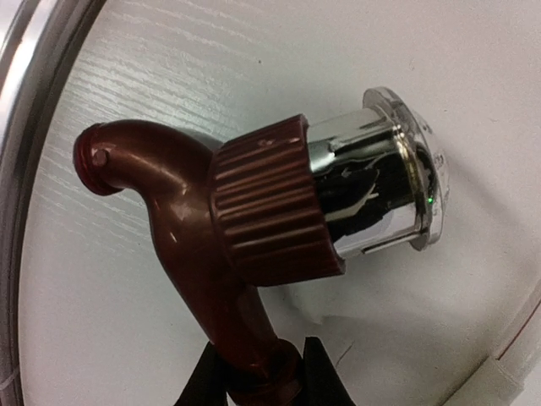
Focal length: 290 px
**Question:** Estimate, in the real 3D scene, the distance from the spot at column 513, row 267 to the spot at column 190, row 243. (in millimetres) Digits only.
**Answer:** 160

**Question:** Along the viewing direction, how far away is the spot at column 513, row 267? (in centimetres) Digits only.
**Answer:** 11

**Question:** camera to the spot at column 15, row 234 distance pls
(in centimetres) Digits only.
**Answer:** 9

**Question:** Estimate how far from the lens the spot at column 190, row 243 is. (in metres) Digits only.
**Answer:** 0.06

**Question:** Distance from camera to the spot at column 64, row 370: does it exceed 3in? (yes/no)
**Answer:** yes

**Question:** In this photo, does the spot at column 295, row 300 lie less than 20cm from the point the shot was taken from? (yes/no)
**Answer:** yes

